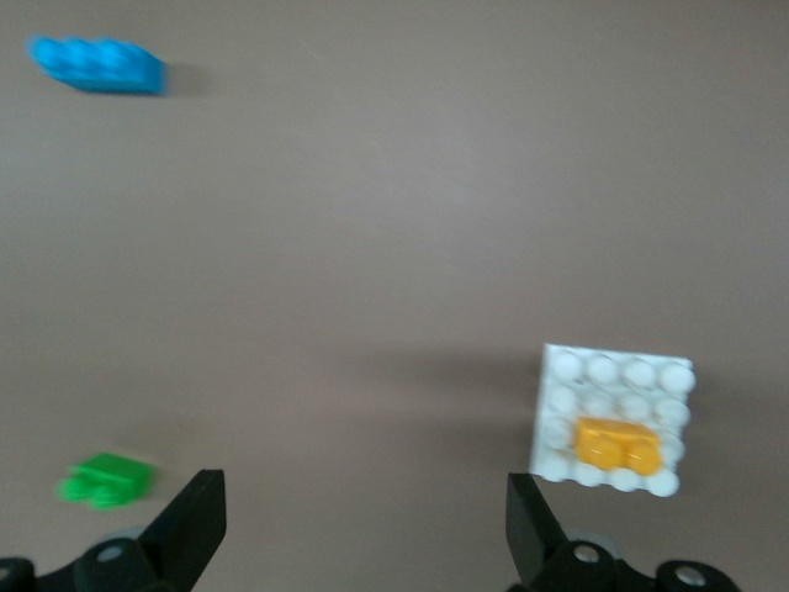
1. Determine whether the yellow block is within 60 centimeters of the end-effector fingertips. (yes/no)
Yes
